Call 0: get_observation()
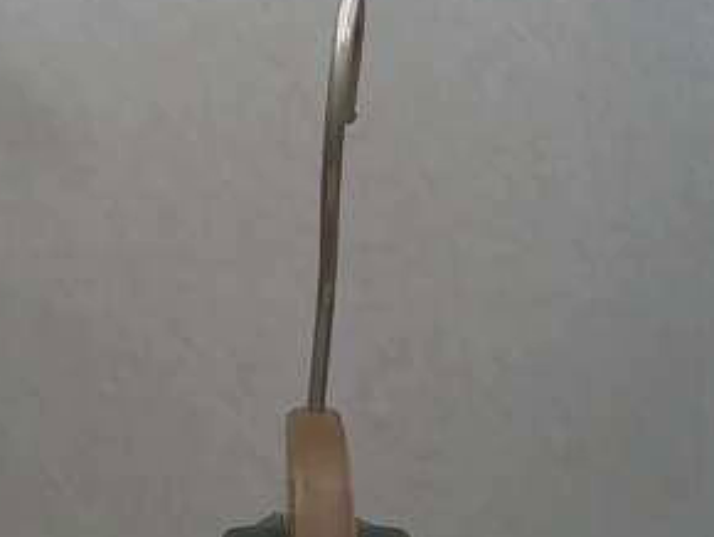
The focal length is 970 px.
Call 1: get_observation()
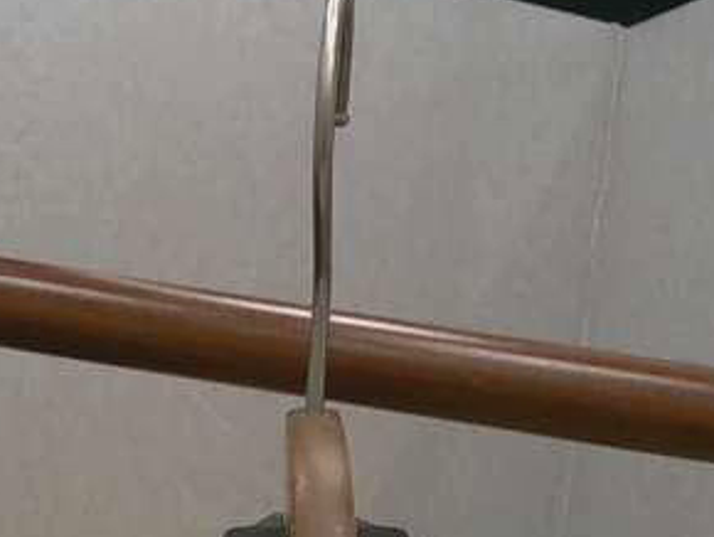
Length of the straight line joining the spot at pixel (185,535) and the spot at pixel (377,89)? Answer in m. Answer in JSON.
{"estimate_m": 0.96}
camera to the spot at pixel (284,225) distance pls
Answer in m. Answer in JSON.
{"estimate_m": 1.91}
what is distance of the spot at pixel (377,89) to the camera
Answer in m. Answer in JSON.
{"estimate_m": 1.94}
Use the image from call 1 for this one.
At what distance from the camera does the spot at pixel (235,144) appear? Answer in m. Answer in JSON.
{"estimate_m": 1.88}
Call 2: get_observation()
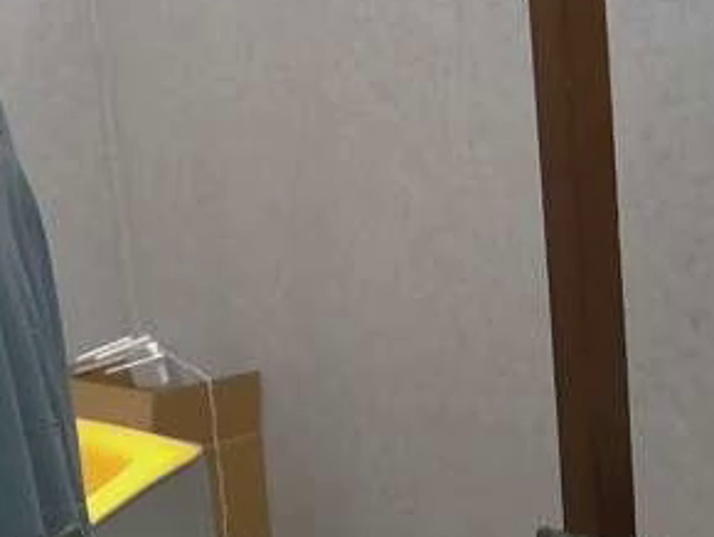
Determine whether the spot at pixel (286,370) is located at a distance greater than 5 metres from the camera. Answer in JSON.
{"estimate": false}
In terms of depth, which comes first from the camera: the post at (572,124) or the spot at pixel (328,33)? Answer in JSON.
{"estimate": "post at (572,124)"}
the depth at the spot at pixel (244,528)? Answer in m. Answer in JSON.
{"estimate_m": 2.29}
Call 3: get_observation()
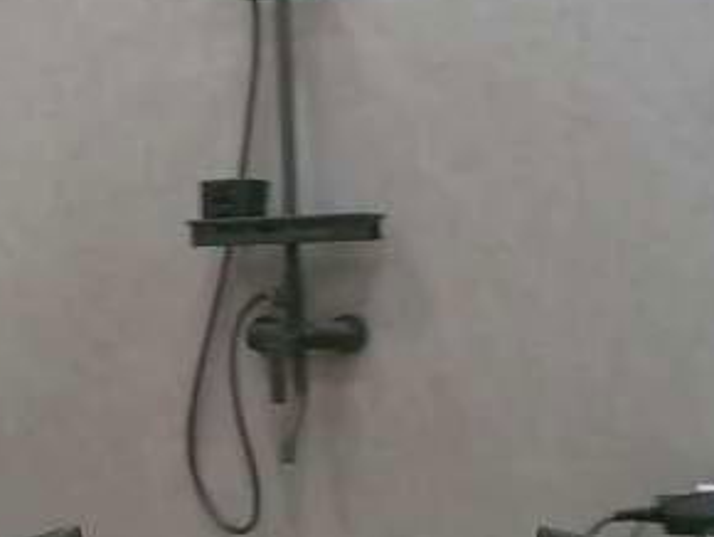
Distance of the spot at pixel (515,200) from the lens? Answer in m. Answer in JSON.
{"estimate_m": 1.45}
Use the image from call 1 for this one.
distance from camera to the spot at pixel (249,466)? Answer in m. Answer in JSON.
{"estimate_m": 1.91}
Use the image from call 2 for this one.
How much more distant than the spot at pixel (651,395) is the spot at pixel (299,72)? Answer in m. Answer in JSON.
{"estimate_m": 0.53}
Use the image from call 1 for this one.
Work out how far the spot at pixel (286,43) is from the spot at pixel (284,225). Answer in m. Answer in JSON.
{"estimate_m": 0.35}
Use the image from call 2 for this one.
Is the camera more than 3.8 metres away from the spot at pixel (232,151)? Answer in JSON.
{"estimate": false}
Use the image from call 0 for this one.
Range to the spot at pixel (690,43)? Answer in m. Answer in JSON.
{"estimate_m": 1.39}
